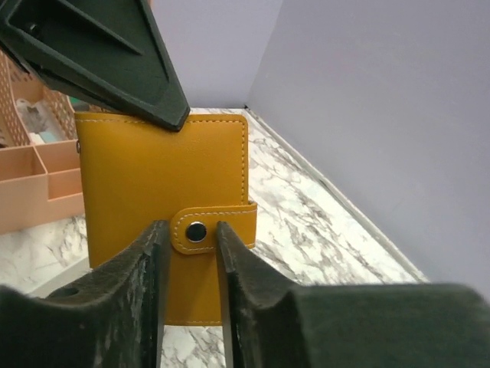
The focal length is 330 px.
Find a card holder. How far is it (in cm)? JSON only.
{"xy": [160, 174], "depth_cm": 14.3}
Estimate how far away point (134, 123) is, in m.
0.143
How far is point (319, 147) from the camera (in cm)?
78.4
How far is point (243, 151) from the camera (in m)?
0.147
